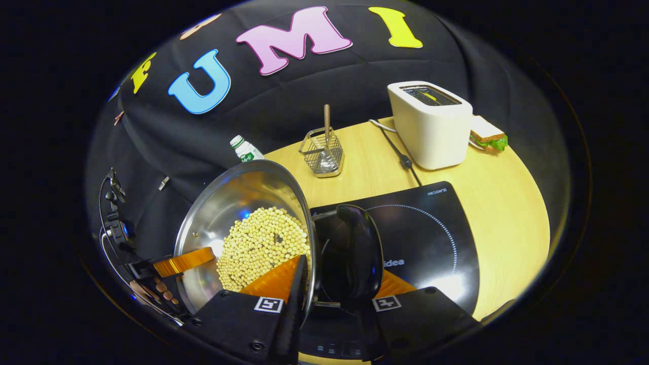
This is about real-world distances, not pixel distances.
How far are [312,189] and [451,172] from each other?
13.60 inches

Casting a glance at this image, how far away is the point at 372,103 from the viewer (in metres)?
0.584

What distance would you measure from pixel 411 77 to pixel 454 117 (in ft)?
1.646

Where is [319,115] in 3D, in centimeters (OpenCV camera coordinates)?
(-2.4, -34.5, 63.6)

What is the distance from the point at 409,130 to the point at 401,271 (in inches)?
12.14

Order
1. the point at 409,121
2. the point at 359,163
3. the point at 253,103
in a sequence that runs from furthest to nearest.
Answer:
the point at 253,103 → the point at 359,163 → the point at 409,121

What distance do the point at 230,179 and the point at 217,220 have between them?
3.52 inches

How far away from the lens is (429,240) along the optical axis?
0.183m

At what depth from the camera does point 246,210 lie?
0.229m

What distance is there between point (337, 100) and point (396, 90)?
1.145ft

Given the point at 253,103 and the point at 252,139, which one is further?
the point at 252,139

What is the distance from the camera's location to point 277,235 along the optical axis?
0.613 ft

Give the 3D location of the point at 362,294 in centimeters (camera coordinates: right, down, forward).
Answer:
(2.0, 6.6, 6.8)

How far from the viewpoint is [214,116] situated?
562mm

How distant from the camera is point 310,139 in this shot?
437 millimetres

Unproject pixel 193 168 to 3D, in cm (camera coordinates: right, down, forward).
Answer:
(-77.0, -12.1, 71.6)

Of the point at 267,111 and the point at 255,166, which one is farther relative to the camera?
the point at 267,111

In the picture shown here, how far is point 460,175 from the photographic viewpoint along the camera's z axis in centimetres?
25.9

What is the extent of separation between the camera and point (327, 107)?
1.249ft

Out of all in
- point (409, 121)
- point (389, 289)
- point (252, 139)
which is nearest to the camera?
point (389, 289)

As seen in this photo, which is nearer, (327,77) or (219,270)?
(219,270)

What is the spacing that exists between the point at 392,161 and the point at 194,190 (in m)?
1.091

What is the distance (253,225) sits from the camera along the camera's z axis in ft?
0.694
